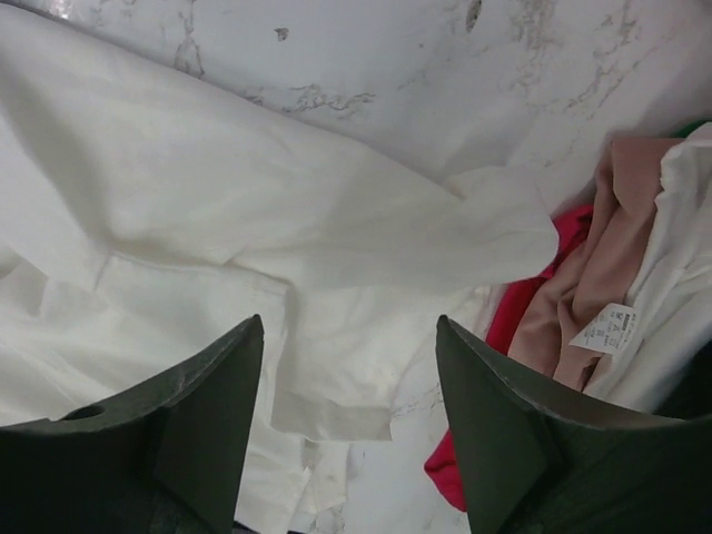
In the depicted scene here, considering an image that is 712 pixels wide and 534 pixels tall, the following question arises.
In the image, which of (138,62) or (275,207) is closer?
(138,62)

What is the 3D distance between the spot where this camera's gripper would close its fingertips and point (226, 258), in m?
0.079

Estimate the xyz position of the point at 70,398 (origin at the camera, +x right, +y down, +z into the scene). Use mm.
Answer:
(-153, 71, 232)

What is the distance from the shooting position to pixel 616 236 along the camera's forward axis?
0.686ft

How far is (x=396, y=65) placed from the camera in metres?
0.187

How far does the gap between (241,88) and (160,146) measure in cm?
4.3

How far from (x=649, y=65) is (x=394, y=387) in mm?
221

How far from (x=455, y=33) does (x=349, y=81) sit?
4.9cm

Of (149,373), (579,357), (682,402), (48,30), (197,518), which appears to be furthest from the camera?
(149,373)

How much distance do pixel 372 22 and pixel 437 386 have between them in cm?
21.7

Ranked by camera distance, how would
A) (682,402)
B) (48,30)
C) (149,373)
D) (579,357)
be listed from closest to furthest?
1. (48,30)
2. (682,402)
3. (579,357)
4. (149,373)

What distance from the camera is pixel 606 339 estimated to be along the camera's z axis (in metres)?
0.205

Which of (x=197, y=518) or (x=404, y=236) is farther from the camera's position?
(x=404, y=236)

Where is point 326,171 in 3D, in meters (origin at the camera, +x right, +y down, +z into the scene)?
(-0.013, -0.045, 0.204)

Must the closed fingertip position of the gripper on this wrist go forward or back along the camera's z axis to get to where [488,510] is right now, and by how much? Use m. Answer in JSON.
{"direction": "back", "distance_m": 0.054}

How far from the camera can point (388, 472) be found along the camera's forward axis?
32.8 cm

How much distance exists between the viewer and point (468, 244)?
183 mm

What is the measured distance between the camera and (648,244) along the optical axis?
20.3 cm

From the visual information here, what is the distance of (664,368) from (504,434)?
0.513ft

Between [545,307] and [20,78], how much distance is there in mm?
260

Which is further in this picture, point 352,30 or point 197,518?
point 352,30

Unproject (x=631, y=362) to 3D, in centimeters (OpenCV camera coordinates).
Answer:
(13.4, 4.6, 20.8)

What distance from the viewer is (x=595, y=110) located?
21.1 cm

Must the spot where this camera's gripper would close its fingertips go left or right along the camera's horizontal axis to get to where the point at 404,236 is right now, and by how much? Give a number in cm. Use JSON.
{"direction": "right", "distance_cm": 2.5}

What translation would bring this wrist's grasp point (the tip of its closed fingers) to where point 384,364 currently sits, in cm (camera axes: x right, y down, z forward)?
(2.0, 3.8, 11.6)

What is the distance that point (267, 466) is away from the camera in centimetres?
27.9

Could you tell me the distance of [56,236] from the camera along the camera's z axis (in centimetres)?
17.4
